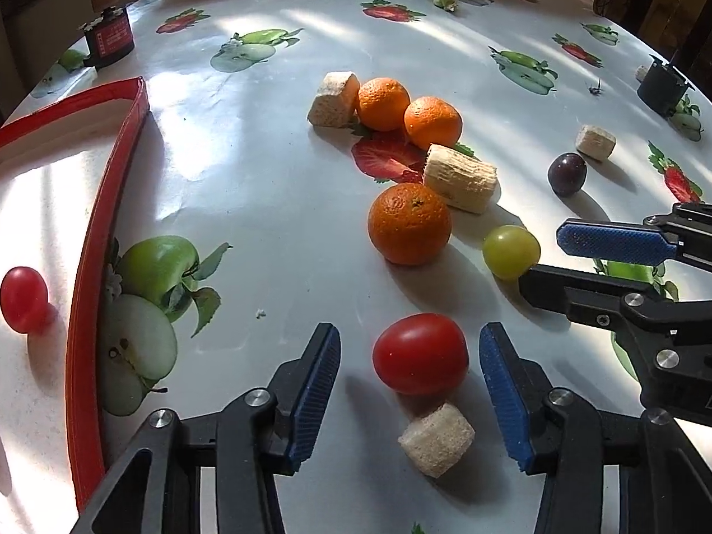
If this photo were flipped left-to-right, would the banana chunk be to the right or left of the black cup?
right
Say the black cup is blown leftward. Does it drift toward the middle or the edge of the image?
the middle
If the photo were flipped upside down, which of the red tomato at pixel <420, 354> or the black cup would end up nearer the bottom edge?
the black cup
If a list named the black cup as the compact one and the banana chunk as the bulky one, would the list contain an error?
yes
